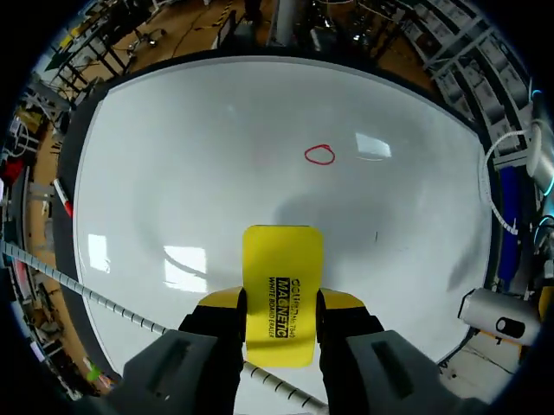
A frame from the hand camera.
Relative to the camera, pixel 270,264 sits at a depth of 11 centimetres.
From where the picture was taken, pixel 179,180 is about 17 centimetres away.
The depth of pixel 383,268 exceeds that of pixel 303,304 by 8 centimetres.
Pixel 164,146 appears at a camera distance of 17 centimetres.
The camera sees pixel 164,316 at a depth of 16 centimetres.
